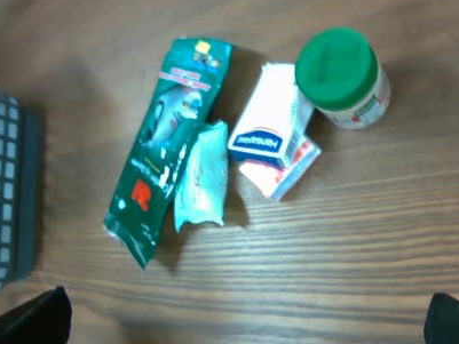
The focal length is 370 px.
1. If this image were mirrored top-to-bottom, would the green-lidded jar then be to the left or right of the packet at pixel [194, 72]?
Right.
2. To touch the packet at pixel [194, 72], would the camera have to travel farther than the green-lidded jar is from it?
Yes.
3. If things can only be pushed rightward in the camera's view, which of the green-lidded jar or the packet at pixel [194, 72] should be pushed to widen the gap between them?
The green-lidded jar.
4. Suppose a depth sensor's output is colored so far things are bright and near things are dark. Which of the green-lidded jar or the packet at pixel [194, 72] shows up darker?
The green-lidded jar.
